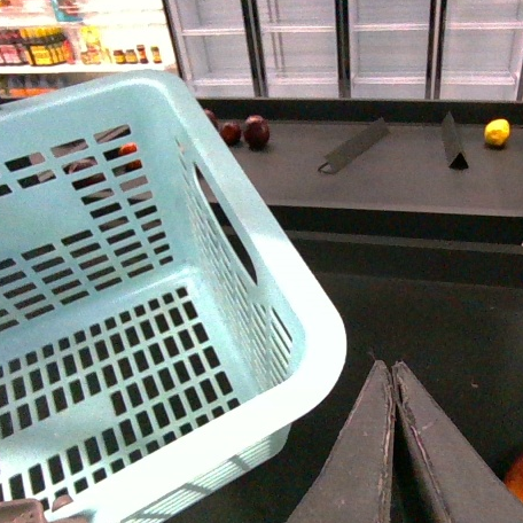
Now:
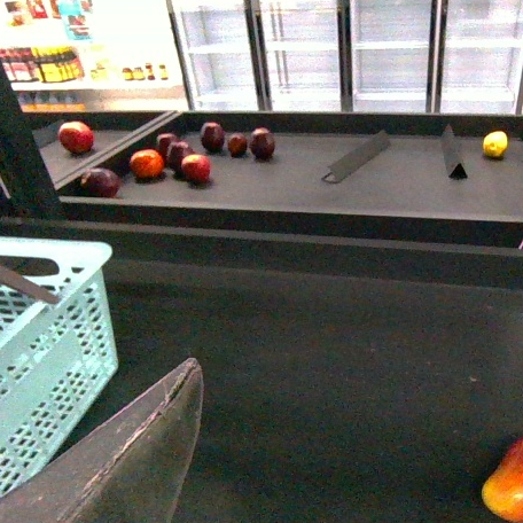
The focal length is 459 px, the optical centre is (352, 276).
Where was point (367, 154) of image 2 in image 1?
[365, 142]
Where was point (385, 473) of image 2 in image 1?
hidden
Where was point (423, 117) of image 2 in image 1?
[423, 104]
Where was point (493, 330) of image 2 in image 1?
[495, 332]
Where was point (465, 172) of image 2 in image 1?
[465, 162]
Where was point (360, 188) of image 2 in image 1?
[358, 179]
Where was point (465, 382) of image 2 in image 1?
[466, 388]
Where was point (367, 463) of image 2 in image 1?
hidden
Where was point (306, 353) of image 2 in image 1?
hidden
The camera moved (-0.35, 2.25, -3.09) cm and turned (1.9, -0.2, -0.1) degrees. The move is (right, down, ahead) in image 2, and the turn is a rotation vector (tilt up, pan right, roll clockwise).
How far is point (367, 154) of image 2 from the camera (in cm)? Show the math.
Same point in image 1: (365, 142)
Lens distortion: small
With the camera's turn undone = (365, 142) rotated by (-1.9, 0.2, 0.1) degrees = (367, 158)
Shift in y = 158 - 154 = 4 px, too small to triangulate
Depth by eye ≈ 133.9 cm
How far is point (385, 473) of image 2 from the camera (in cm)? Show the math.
Same point in image 1: hidden, so can't triangulate
Depth by eye ≈ 51.0 cm
